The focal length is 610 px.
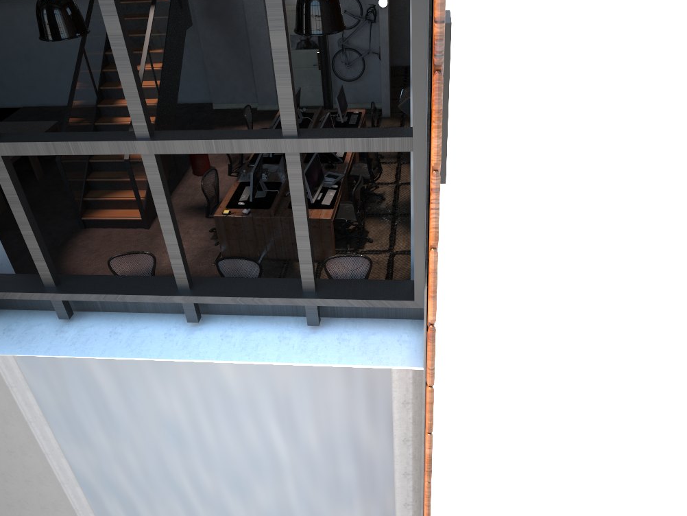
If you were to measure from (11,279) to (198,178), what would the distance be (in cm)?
860

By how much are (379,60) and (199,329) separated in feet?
37.2

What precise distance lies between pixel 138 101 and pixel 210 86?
12524mm

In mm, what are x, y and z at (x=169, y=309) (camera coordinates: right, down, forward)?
(-918, 272, 3204)

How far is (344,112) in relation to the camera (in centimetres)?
1139

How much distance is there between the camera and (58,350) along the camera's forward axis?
3.03 metres

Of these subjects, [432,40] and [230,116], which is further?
[230,116]

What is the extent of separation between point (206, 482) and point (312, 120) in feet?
27.3

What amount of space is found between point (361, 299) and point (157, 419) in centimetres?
208

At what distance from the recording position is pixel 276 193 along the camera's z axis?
931 centimetres

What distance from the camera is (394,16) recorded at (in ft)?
51.2

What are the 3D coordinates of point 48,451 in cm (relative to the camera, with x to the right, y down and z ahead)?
(-217, 142, 449)

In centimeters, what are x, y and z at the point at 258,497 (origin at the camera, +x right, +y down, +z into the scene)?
(-63, 177, 452)

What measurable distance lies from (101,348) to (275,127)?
7.46m

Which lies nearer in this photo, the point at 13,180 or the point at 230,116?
the point at 13,180

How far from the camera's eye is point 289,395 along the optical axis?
3.84m

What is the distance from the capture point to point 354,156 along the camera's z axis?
35.6 ft

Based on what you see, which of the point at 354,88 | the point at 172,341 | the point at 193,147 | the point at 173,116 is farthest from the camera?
the point at 354,88

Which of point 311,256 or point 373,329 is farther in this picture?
point 373,329

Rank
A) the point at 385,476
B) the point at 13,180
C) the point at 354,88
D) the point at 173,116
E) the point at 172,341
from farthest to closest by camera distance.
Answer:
the point at 354,88 > the point at 173,116 > the point at 385,476 > the point at 172,341 > the point at 13,180

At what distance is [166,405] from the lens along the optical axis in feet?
13.2

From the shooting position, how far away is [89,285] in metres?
3.05

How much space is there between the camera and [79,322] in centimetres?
320
